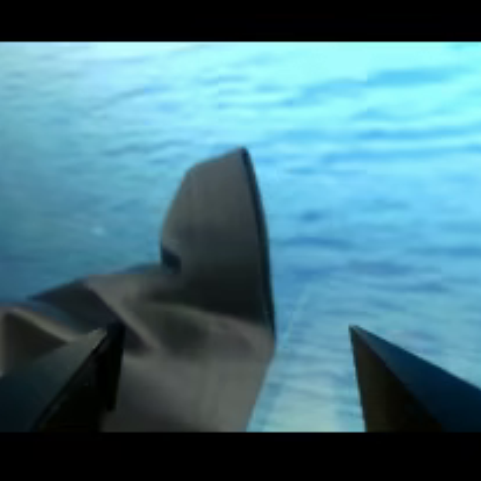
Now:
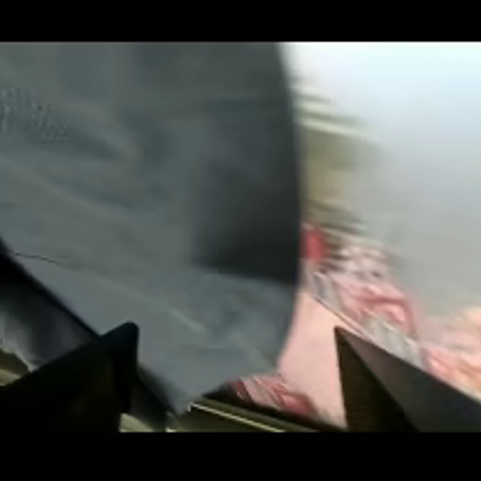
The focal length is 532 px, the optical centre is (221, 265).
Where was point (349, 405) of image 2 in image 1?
on the gripper
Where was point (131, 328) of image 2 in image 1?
on the gripper
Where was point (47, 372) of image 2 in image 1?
on the gripper
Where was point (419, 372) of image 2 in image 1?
on the gripper
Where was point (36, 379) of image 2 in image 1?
on the gripper
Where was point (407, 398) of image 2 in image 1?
on the gripper
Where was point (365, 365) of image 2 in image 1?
on the gripper
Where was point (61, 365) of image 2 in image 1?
on the gripper
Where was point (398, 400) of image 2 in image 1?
on the gripper
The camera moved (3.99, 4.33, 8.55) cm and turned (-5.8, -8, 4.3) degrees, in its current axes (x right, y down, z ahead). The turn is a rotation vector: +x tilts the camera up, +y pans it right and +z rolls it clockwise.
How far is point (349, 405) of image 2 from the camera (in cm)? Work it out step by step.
In image 1: it moves with the camera, so can't triangulate
Estimated depth ≈ 15.3 cm
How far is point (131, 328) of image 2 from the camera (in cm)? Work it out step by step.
In image 1: it moves with the camera, so can't triangulate
Estimated depth ≈ 15.9 cm
